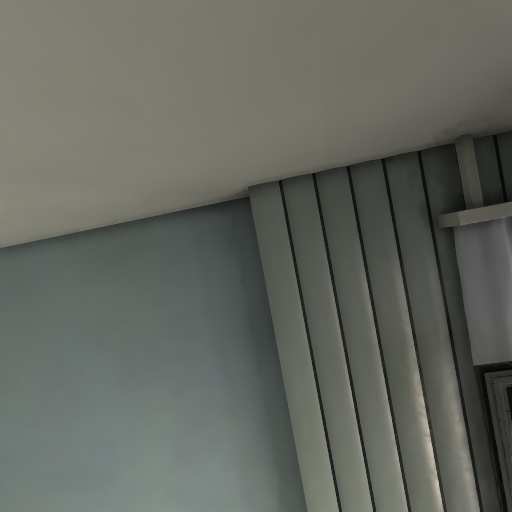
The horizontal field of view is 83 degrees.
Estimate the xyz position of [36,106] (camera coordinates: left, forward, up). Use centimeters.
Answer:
(16.8, 21.9, 11.5)

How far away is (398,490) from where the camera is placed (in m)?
0.598

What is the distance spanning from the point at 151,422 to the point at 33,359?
0.378m

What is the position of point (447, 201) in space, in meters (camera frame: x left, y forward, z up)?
(-0.379, 0.566, 0.108)

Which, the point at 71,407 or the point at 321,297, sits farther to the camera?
the point at 71,407

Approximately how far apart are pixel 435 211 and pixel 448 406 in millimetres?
395

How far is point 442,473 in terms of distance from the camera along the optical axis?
58.9 cm

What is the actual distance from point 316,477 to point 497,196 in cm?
68.5

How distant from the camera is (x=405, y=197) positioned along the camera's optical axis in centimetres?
57.5

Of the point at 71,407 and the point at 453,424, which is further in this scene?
the point at 71,407

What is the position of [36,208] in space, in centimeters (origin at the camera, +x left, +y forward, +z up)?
(37.3, 48.6, 8.1)

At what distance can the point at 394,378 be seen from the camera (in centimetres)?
59.1

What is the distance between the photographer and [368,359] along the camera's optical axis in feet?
1.947

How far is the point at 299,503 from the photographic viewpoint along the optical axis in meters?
0.732

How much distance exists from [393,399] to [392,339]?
0.127m

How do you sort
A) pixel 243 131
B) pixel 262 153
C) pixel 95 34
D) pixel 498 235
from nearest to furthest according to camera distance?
pixel 95 34
pixel 243 131
pixel 262 153
pixel 498 235

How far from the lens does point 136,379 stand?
2.523 ft

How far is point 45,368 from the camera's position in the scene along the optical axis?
79.7 cm

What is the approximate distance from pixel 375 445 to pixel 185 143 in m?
0.678

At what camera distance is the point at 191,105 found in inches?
10.14

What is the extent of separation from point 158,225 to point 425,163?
2.060 ft

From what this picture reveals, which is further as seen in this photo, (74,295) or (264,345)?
(74,295)

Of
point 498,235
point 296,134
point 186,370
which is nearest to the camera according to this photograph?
point 296,134
